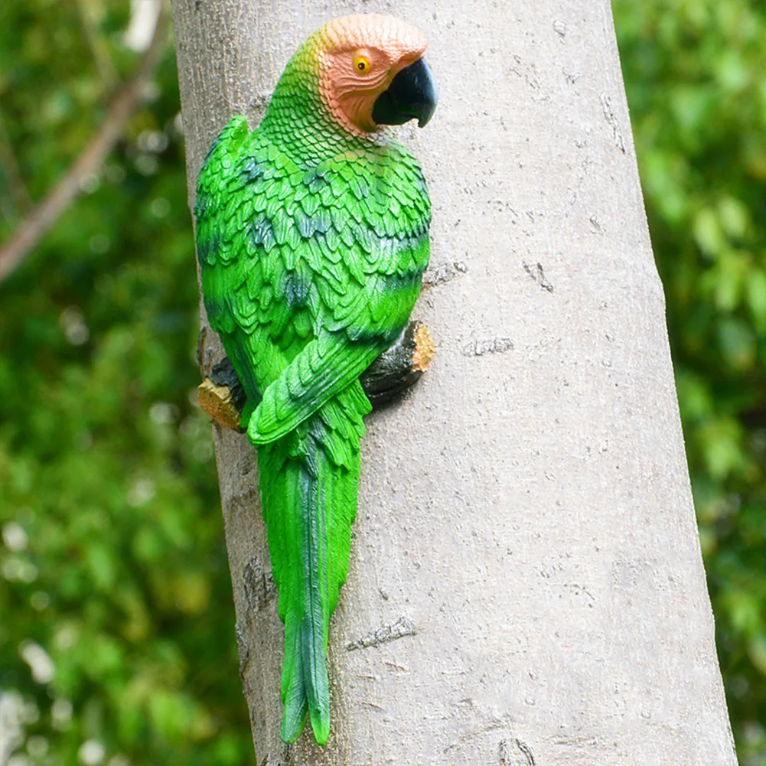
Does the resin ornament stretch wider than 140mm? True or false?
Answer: False.
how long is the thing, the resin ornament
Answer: Around 295mm.
